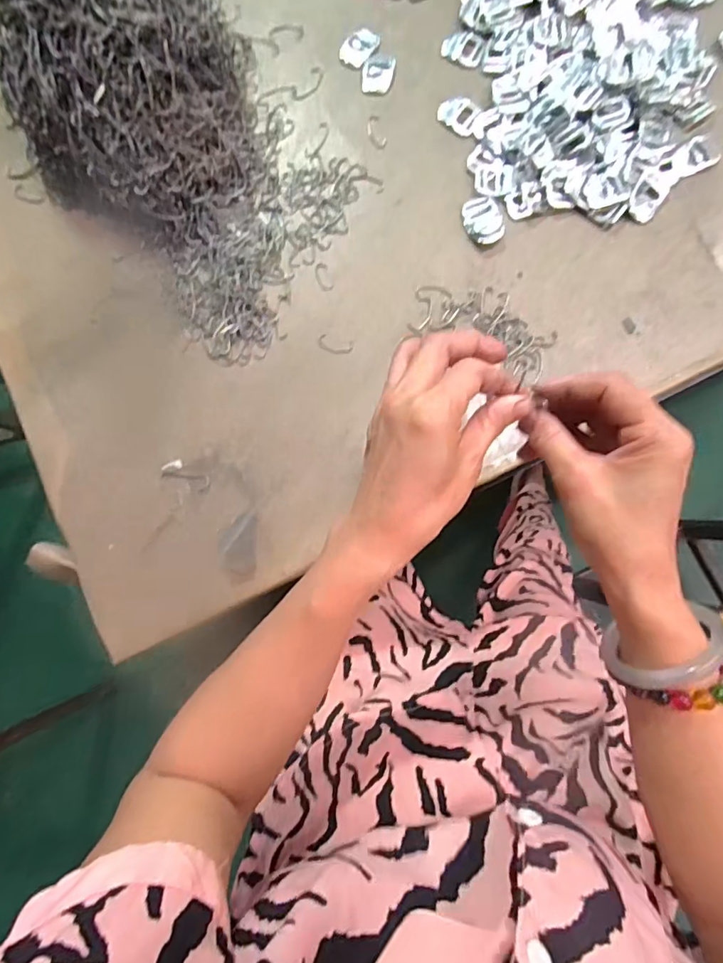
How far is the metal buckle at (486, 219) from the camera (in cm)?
44.3
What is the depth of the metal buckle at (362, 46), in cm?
47.8
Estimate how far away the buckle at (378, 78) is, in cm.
47.1
